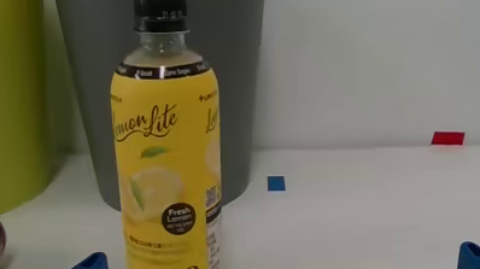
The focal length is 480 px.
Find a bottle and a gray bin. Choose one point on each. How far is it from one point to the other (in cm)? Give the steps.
Bottle: at (165, 111), depth ≈ 25.7 cm
Gray bin: at (95, 11), depth ≈ 36.9 cm
Difference in the image plane ≈ 11.7 cm
Depth difference = 36.9 - 25.7 = 11.2 cm
Straight-line distance = sqrt(difference in the image plane^2 + depth difference^2) = sqrt(11.7^2 + 11.2^2) = 16.2 cm
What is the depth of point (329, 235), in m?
0.417
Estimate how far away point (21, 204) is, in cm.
46.0
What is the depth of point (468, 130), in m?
0.637
